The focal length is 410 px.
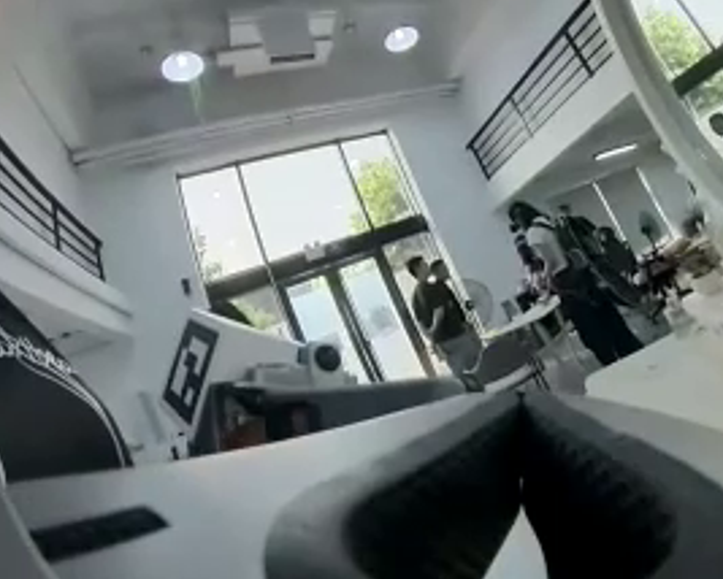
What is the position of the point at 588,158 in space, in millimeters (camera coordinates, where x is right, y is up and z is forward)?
(3121, 1808, 4923)

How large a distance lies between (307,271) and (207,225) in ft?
4.89

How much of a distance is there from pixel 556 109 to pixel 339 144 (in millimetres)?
3403

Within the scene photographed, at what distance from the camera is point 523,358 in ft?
9.07

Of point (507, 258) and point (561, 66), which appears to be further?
point (507, 258)

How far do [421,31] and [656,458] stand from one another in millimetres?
6738

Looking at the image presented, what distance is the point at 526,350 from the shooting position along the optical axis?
276.9 centimetres

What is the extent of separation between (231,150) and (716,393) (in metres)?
6.43

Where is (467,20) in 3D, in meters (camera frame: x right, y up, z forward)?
(1.368, 4.120, 5.316)

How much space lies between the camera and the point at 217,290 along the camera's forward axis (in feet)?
18.79

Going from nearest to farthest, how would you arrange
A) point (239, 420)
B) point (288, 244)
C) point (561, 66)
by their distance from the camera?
point (239, 420) → point (561, 66) → point (288, 244)

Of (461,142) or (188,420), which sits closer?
(188,420)

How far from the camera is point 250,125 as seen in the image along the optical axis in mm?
5778

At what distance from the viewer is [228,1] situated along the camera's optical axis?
4.47 metres

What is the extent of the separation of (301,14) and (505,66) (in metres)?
2.90

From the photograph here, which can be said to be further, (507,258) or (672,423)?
(507,258)

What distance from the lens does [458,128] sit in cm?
647.0

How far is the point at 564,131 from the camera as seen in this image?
14.675 ft

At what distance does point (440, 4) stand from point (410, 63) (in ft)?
3.84

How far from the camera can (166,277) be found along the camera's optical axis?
5.44 metres

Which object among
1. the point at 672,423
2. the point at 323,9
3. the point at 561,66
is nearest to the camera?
the point at 672,423

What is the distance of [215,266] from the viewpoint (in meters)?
5.76

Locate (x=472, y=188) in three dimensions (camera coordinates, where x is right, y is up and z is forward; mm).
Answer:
(1720, 1613, 6307)
